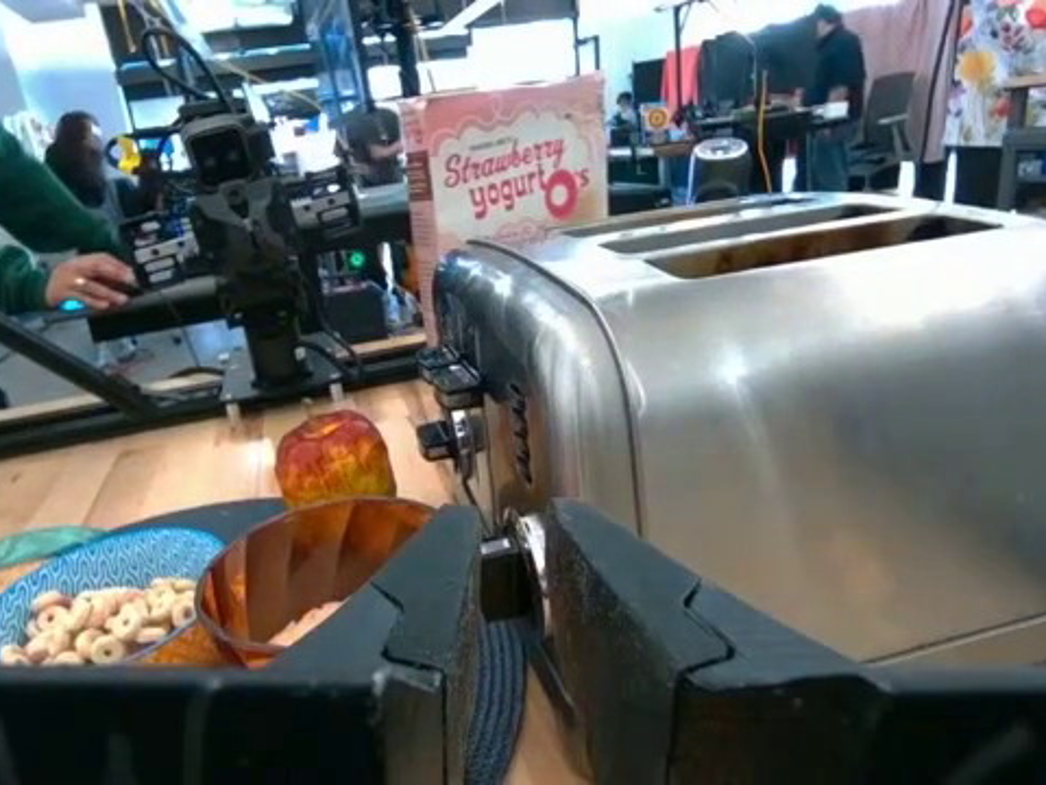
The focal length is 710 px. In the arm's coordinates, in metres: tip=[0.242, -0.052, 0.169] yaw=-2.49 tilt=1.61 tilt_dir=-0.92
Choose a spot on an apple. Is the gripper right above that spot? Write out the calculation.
Apple: at (334, 456)
Spot straight below the gripper: below the image
Offset right in the image ≈ -0.095 m
Offset up in the image ≈ 0.296 m
Image right, in the arm's axes = (cos(yaw), sin(yaw)) = (cos(-2.49), sin(-2.49)) = (-0.795, -0.606)
Image up, in the arm's axes = (-sin(yaw), cos(yaw)) = (0.606, -0.795)
Move = offset right × image right + offset up × image up = -0.095 × (-0.795, -0.606) + 0.296 × (0.606, -0.795) = (0.255, -0.178) m
Goal = tip + move = (0.242, -0.052) + (0.255, -0.178) = (0.497, -0.230) m
Length of the move = √(0.255² + (-0.178)²) = 0.311 m
Lined up (within 0.02 m)? 0.311 ≥ 0.02, so no
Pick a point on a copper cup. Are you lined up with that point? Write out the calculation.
Copper cup: at (314, 552)
Spot straight below the gripper: below the image
Offset right in the image ≈ -0.076 m
Offset up in the image ≈ 0.154 m
Image right, in the arm's axes = (cos(yaw), sin(yaw)) = (cos(-2.49), sin(-2.49)) = (-0.795, -0.606)
Image up, in the arm's axes = (-sin(yaw), cos(yaw)) = (0.606, -0.795)
Move = offset right × image right + offset up × image up = -0.076 × (-0.795, -0.606) + 0.154 × (0.606, -0.795) = (0.154, -0.076) m
Goal = tip + move = (0.242, -0.052) + (0.154, -0.076) = (0.396, -0.128) m
Length of the move = √(0.154² + (-0.076)²) = 0.172 m
Lined up (within 0.02 m)? 0.172 ≥ 0.02, so no
